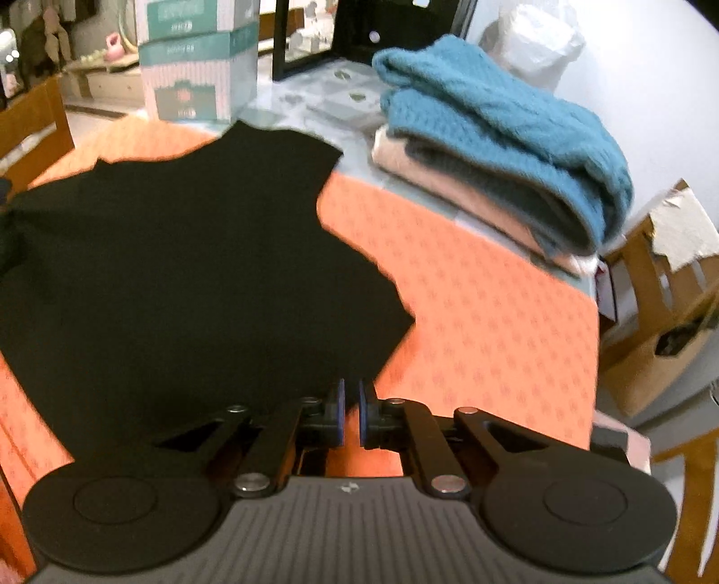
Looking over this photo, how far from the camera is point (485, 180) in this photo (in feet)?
1.061

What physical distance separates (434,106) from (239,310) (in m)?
0.284

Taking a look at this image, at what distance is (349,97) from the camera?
0.541 m

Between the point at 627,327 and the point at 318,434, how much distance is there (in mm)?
949

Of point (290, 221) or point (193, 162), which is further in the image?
point (193, 162)

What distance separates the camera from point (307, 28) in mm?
533

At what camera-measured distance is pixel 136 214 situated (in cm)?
29.5

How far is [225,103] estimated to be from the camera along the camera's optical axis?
0.412m

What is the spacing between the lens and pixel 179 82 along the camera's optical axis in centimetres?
37.2

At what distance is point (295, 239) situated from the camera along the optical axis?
0.977ft

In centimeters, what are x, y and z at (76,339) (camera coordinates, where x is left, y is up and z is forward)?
(23.5, -3.0, 21.1)

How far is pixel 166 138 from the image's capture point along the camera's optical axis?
40.0 cm

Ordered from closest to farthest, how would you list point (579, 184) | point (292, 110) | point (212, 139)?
point (579, 184) → point (212, 139) → point (292, 110)

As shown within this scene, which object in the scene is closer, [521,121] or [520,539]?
[520,539]

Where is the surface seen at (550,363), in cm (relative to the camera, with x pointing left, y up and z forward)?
(-19.1, -5.7, 27.7)

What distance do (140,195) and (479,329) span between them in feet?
1.270

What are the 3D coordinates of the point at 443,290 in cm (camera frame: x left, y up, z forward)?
(-8.6, 1.3, 30.7)

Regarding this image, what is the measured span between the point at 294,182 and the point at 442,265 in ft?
0.607

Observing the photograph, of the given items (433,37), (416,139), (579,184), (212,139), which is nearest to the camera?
(579,184)

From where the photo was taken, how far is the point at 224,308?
0.787 feet

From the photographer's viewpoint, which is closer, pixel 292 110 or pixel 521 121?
pixel 521 121

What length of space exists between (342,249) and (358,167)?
6.63 inches

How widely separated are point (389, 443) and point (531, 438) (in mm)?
41
